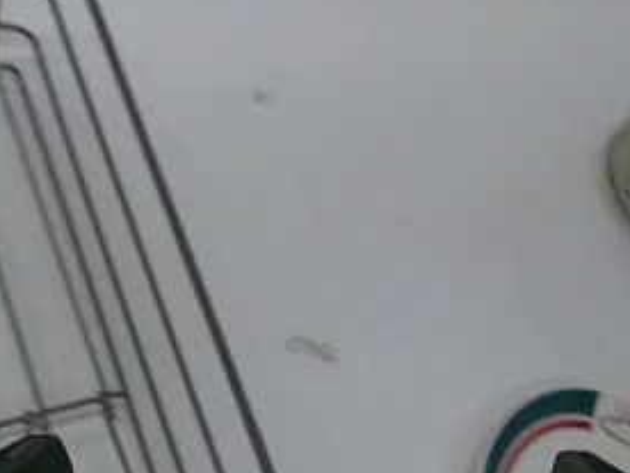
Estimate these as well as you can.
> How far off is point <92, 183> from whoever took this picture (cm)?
50.3cm
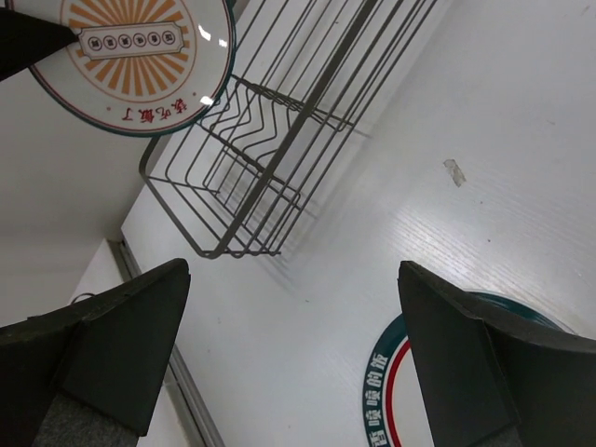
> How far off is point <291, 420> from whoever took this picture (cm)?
36.6cm
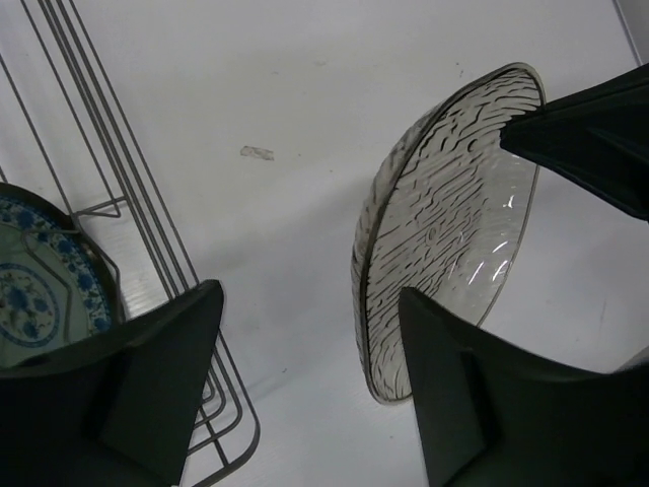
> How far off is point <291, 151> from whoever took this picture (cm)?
37.5cm
